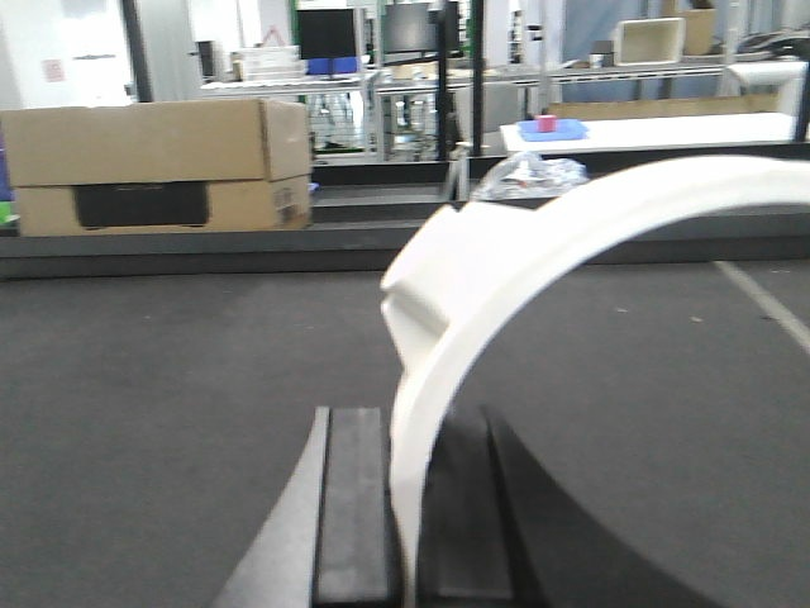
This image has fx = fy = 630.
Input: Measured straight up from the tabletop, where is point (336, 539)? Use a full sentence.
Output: Measured up from the tabletop, point (336, 539) is at 33.6 centimeters.
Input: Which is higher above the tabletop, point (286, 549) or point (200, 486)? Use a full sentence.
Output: Of point (286, 549) and point (200, 486), point (286, 549) is higher.
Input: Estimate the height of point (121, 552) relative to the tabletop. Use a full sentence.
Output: Relative to the tabletop, the height of point (121, 552) is 0.0 centimeters.
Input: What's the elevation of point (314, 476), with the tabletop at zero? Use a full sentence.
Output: Measured up from the tabletop, point (314, 476) is at 33.7 centimeters.
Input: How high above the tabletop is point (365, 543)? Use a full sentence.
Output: Point (365, 543) is 33.7 centimeters above the tabletop.
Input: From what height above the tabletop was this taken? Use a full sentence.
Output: The camera is 39.8 centimeters above the tabletop.
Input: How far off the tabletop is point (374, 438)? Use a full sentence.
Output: Measured up from the tabletop, point (374, 438) is at 33.8 centimeters.
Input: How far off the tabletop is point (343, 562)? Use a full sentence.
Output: Measured up from the tabletop, point (343, 562) is at 33.7 centimeters.
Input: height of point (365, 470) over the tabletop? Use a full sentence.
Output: Measured up from the tabletop, point (365, 470) is at 33.8 centimeters.
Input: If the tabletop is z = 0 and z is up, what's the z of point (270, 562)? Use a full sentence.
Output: Point (270, 562) is 33.7 centimeters above the tabletop.
